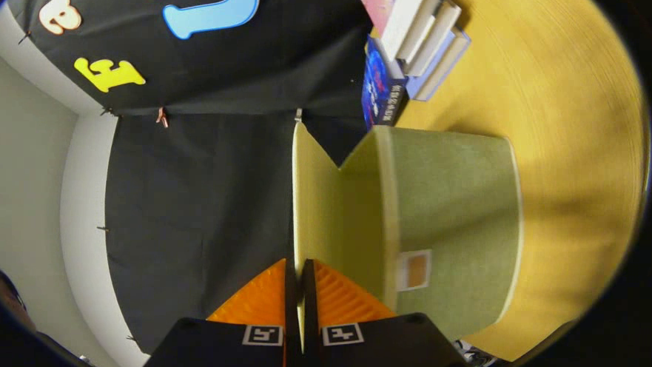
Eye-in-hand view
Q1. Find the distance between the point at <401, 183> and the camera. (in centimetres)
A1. The point at <401, 183> sits about 17.2 cm away.

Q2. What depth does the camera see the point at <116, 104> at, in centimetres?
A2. Estimated at 87.5 cm.

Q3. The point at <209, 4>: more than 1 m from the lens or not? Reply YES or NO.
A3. NO.

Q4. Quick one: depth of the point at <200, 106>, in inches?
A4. 39.1 in from the camera.

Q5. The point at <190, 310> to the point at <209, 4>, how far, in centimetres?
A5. ~136.8 cm

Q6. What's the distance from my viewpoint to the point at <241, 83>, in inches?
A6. The depth is 34.8 in.

